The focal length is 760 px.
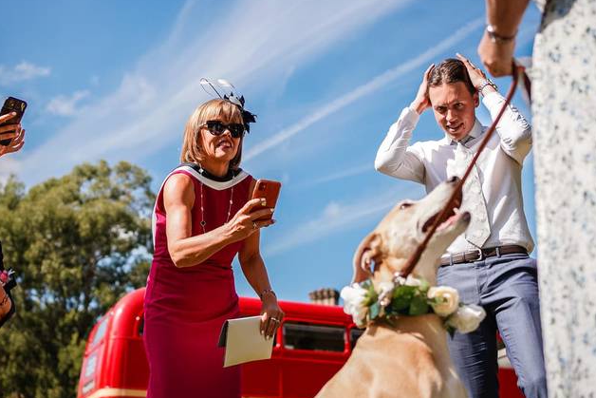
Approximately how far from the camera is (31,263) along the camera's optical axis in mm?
31969

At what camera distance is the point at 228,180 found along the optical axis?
434cm

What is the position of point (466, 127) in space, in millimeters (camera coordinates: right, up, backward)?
(1043, 441, -4691)

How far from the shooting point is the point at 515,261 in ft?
13.5

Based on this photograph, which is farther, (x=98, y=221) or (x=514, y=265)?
(x=98, y=221)

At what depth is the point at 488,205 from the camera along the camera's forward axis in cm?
433

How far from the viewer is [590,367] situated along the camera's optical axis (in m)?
2.14

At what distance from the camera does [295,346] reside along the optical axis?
40.4 feet

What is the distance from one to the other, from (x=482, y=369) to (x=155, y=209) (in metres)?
2.00

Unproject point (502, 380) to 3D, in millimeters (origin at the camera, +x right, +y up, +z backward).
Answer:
(3739, -3313, -13895)

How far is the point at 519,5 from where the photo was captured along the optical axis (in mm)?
2523

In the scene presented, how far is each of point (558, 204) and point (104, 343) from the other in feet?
35.2

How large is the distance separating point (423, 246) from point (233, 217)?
1.10 metres

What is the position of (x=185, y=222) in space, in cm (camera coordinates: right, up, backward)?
(-59, -12, -399)

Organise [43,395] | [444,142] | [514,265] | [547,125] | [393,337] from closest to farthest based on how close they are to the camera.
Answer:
[547,125], [393,337], [514,265], [444,142], [43,395]

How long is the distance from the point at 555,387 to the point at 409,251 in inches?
58.4

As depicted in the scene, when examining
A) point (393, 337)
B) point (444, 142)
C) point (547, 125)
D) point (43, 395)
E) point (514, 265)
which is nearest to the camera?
point (547, 125)

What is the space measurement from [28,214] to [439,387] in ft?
106

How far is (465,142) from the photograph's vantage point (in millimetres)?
4692

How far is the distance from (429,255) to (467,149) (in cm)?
112

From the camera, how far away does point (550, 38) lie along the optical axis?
8.12 feet

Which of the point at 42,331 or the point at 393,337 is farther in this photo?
the point at 42,331

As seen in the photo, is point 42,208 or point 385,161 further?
point 42,208
